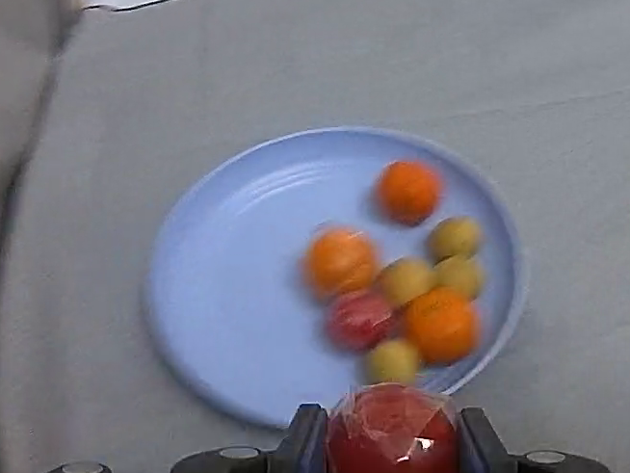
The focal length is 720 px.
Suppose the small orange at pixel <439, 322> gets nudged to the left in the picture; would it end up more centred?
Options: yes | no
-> yes
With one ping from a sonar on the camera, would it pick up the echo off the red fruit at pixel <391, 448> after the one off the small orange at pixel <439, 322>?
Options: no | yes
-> no
